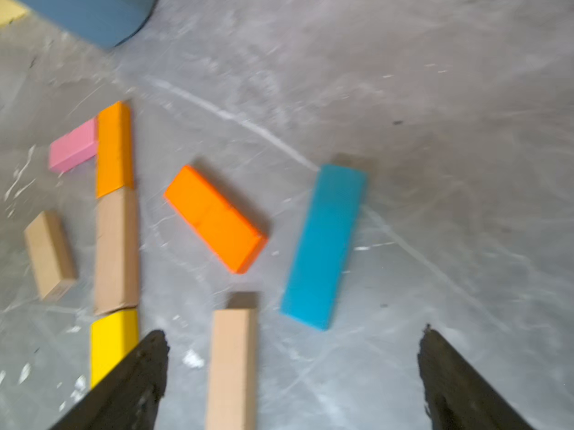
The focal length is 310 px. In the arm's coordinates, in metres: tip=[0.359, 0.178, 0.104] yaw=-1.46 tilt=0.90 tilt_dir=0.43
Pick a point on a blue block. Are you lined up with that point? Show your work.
Blue block: pixel (311, 287)
Going straight down, the gripper lands at: (349, 327)
Offset right in the picture: about -0.017 m
Offset up in the picture: about 0.020 m
Picture right, in the arm's axes = (cos(yaw), sin(yaw)) = (cos(-1.46), sin(-1.46)) = (0.111, -0.994)
Picture up, in the arm's axes = (-sin(yaw), cos(yaw)) = (0.994, 0.111)
Move = offset right * picture right + offset up * picture up = -0.017 * (0.111, -0.994) + 0.020 * (0.994, 0.111) = (0.018, 0.019) m
New position = tip + move = (0.359, 0.178) + (0.018, 0.019) = (0.377, 0.197) m
Length of the move = sqrt(0.018^2 + 0.019^2) = 0.026 m
Lined up (within 0.02 m)? 0.026 >= 0.02, so no
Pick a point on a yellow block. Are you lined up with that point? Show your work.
Yellow block: pixel (116, 329)
Going straight down, the gripper lands at: (349, 327)
Offset right in the picture: about -0.161 m
Offset up in the picture: about -0.005 m
Picture right, in the arm's axes = (cos(yaw), sin(yaw)) = (cos(-1.46), sin(-1.46)) = (0.111, -0.994)
Picture up, in the arm's axes = (-sin(yaw), cos(yaw)) = (0.994, 0.111)
Move = offset right * picture right + offset up * picture up = -0.161 * (0.111, -0.994) + (-0.005) * (0.994, 0.111) = (-0.023, 0.159) m
New position = tip + move = (0.359, 0.178) + (-0.023, 0.159) = (0.336, 0.337) m
Length of the move = sqrt((-0.023)^2 + 0.159^2) = 0.161 m
Lined up (within 0.02 m)? 0.161 >= 0.02, so no
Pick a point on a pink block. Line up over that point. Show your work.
Pink block: pixel (73, 149)
Going straight down, the gripper lands at: (349, 327)
Offset right in the picture: about -0.255 m
Offset up in the picture: about 0.139 m
Picture right, in the arm's axes = (cos(yaw), sin(yaw)) = (cos(-1.46), sin(-1.46)) = (0.111, -0.994)
Picture up, in the arm's axes = (-sin(yaw), cos(yaw)) = (0.994, 0.111)
Move = offset right * picture right + offset up * picture up = -0.255 * (0.111, -0.994) + 0.139 * (0.994, 0.111) = (0.110, 0.269) m
New position = tip + move = (0.359, 0.178) + (0.110, 0.269) = (0.469, 0.447) m
Length of the move = sqrt(0.110^2 + 0.269^2) = 0.291 m
Lined up already (within 0.02 m)? 0.291 >= 0.02, so no
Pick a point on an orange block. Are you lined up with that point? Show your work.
Orange block: pixel (220, 224)
Going straight down, the gripper lands at: (349, 327)
Offset right in the picture: about -0.083 m
Offset up in the picture: about 0.060 m
Picture right, in the arm's axes = (cos(yaw), sin(yaw)) = (cos(-1.46), sin(-1.46)) = (0.111, -0.994)
Picture up, in the arm's axes = (-sin(yaw), cos(yaw)) = (0.994, 0.111)
Move = offset right * picture right + offset up * picture up = -0.083 * (0.111, -0.994) + 0.060 * (0.994, 0.111) = (0.050, 0.089) m
New position = tip + move = (0.359, 0.178) + (0.050, 0.089) = (0.409, 0.267) m
Length of the move = sqrt(0.050^2 + 0.089^2) = 0.102 m
Lined up (within 0.02 m)? 0.102 >= 0.02, so no
